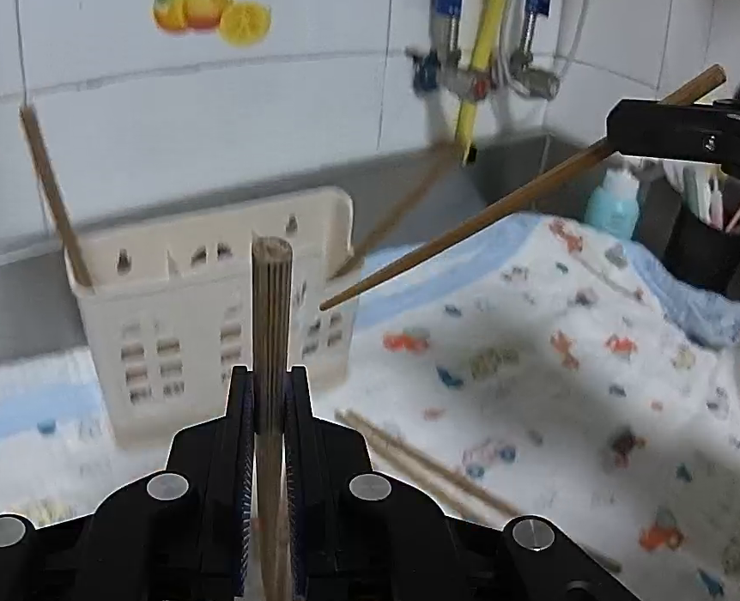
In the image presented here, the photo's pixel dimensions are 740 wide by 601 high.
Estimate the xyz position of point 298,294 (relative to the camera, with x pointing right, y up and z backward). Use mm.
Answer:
(-45, 4, -331)

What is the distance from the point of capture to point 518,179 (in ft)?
2.270

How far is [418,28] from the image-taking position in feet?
1.576

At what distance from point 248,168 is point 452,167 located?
0.821ft

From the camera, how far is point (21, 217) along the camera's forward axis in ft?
1.073

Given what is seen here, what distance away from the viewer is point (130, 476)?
31.7 cm

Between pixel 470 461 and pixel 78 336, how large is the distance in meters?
0.320

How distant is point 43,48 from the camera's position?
275mm

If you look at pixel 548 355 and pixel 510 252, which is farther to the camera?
pixel 510 252

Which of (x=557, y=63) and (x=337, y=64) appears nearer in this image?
(x=337, y=64)

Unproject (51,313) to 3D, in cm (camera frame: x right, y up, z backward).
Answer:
(-24.1, -1.5, -35.2)

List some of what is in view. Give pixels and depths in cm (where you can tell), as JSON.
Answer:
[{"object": "rack", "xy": [214, 328], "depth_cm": 30.7}, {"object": "chopstick", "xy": [479, 217]}]

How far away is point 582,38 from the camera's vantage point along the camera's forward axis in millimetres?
612

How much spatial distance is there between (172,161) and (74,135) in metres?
0.086

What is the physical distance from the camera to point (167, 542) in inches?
2.84

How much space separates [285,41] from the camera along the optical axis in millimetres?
397

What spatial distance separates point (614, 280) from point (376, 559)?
599 millimetres

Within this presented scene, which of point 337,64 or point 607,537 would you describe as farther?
point 337,64
